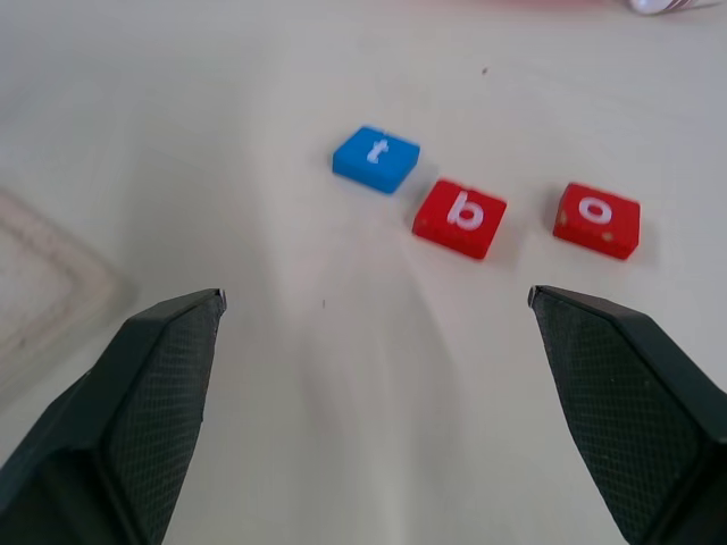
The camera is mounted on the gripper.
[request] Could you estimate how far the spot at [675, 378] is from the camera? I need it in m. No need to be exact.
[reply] 0.06
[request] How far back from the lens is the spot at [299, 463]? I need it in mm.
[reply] 121
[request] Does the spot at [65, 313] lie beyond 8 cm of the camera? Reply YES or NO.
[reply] YES.
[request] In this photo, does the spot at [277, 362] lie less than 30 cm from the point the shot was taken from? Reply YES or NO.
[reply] YES.
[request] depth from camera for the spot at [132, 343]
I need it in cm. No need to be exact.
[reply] 7
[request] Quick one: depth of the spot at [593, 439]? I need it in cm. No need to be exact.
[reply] 8
